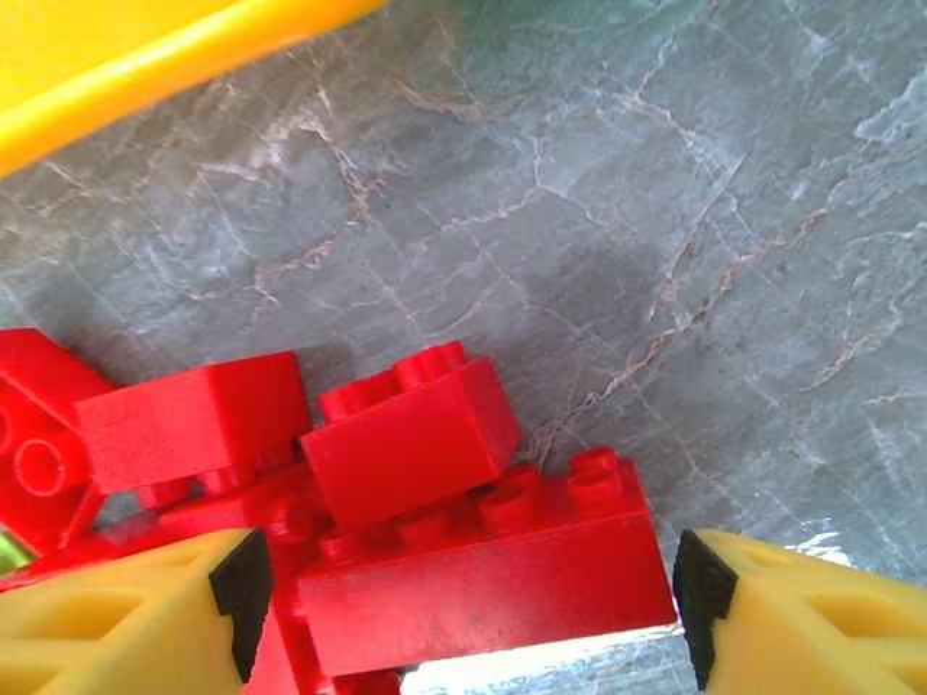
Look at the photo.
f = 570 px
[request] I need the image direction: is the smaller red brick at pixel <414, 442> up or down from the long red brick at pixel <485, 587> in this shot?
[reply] up
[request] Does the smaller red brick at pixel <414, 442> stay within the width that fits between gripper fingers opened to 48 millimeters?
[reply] Yes
